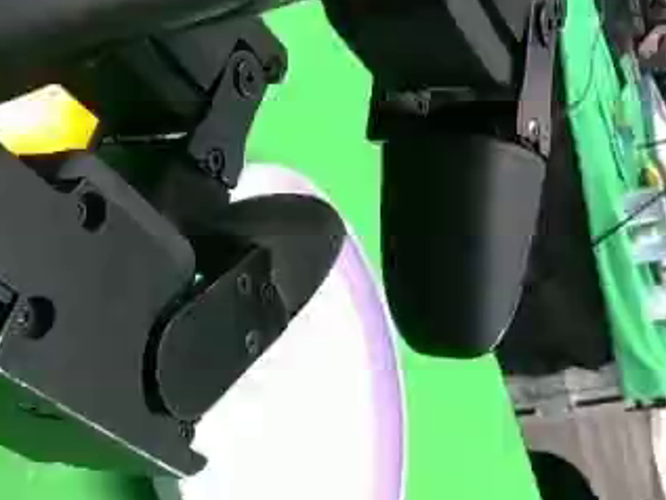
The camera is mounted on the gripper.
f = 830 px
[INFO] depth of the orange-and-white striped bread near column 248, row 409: not in the image
